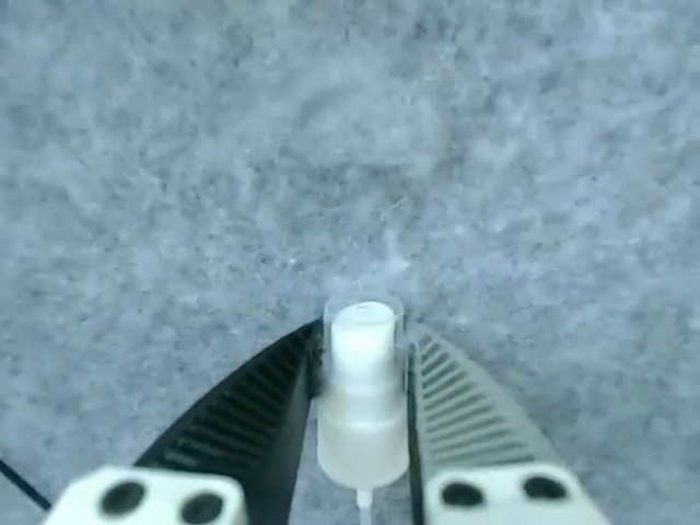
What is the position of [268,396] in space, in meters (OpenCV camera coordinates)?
(-0.017, 0.028, 0.102)

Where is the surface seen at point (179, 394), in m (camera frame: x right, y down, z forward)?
(-0.046, 0.036, 0.134)

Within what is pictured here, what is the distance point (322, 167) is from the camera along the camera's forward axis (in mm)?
109

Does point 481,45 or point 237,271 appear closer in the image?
point 481,45

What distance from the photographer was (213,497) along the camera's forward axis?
74 millimetres

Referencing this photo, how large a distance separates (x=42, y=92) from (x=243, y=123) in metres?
0.04

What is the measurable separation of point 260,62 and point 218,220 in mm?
36

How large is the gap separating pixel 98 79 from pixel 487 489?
107mm

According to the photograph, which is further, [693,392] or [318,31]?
[693,392]

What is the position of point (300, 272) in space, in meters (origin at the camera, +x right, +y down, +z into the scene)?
(-0.012, 0.003, 0.119)

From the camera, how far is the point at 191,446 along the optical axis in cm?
8.8

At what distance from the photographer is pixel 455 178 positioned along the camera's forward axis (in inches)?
4.26

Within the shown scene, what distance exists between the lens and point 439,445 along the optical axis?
87 millimetres

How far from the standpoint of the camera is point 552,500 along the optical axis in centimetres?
7.3

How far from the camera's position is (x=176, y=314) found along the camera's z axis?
0.411 feet

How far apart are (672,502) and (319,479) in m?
0.10

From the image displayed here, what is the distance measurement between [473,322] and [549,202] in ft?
0.11

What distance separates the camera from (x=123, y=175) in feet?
0.37

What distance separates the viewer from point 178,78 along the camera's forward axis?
0.10 metres

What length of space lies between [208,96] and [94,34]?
0.03 m

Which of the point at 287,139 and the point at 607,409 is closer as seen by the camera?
the point at 287,139
